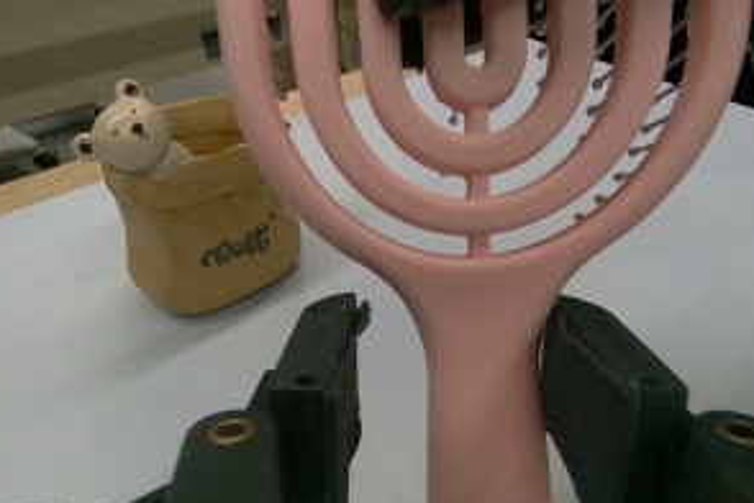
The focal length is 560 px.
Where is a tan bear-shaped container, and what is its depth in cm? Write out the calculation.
Location: (214, 234)
Endpoints: (121, 85), (242, 299)
Span in pixels = √((242 - 121)² + (299 - 85)²) = 246 px
Actual span ≈ 10.4 cm
Distance = focal length × actual span / span in pixels = 560 × 10.4 / 246 = 23.7 cm
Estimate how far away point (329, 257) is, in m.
0.300
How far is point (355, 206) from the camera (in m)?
0.338
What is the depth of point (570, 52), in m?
0.081
